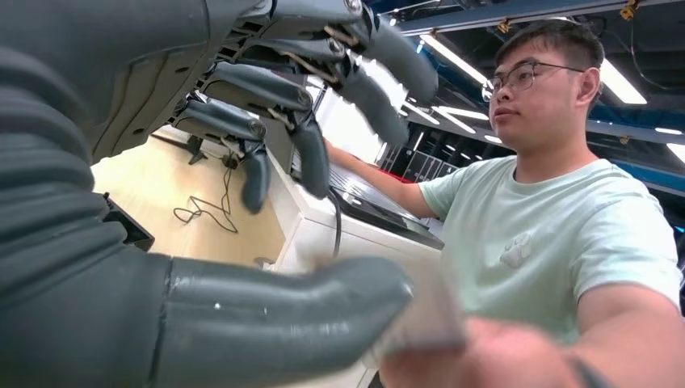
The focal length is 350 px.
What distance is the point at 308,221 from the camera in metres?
0.37

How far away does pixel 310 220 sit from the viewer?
374 mm

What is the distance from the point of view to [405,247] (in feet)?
1.38

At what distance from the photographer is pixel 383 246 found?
1.343 ft
